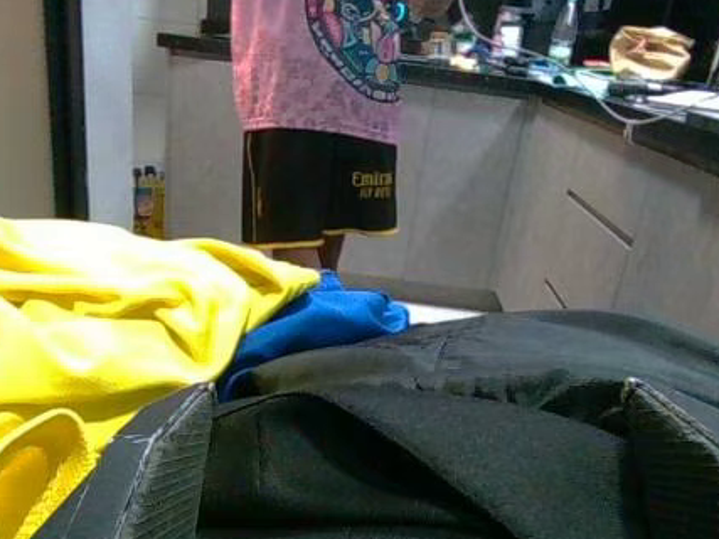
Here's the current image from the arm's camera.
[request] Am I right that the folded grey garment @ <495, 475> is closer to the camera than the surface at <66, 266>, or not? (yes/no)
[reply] yes
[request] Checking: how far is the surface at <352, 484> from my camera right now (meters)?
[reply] The camera is 0.111 m from the surface at <352, 484>.
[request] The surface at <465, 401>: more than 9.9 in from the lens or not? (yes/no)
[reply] no
